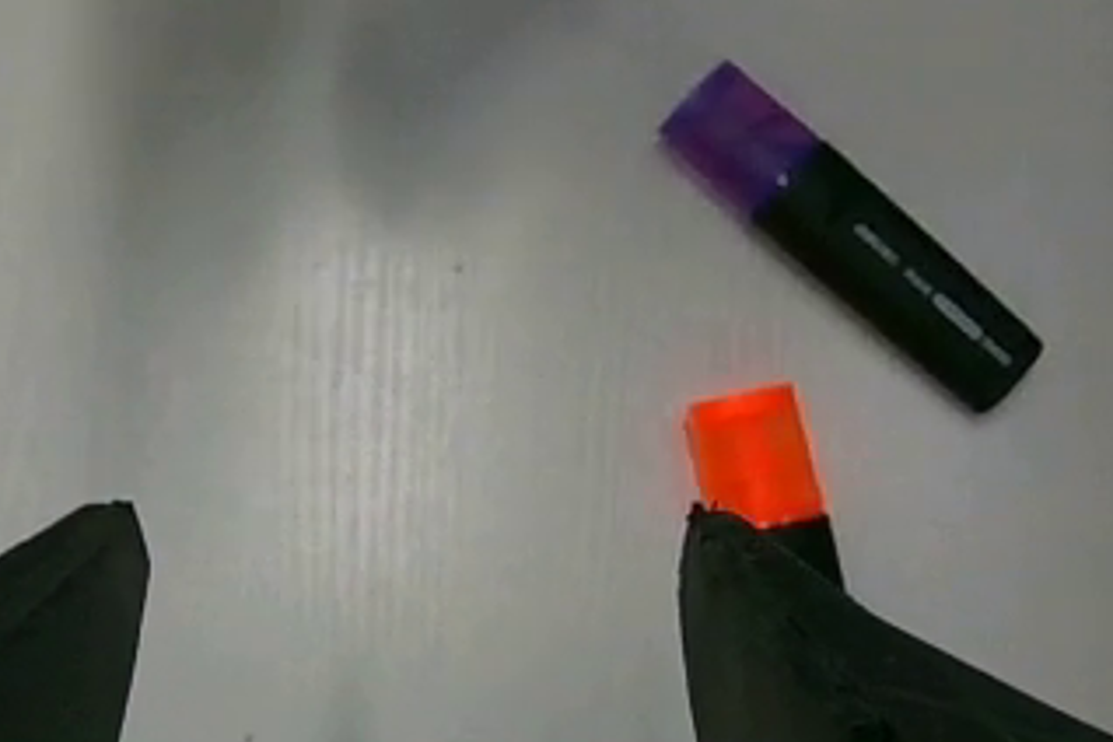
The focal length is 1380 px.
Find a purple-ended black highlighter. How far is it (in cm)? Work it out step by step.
Position in the image: (733, 131)
Edge pixels: (685, 98), (1021, 378)
Size in pixels = √((1021 - 685)² + (378 - 98)²) = 437 px
Actual size ≈ 10.4 cm
Distance = focal length · actual size / size in pixels = 1380 · 10.4 / 437 = 32.8 cm
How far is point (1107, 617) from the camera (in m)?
0.321
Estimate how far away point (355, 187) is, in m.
0.344
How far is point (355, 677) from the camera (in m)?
0.320
